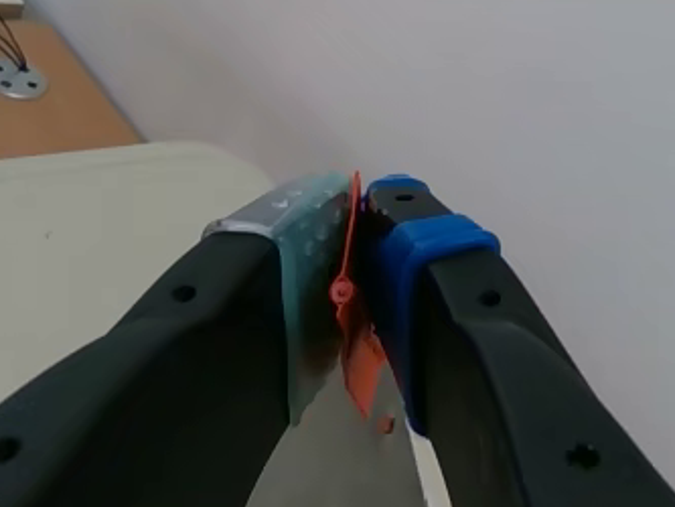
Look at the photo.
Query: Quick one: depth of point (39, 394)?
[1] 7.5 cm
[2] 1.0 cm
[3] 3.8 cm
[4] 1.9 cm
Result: 1
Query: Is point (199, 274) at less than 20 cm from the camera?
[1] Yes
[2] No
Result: 1
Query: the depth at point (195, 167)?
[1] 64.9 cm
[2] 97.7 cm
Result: 1
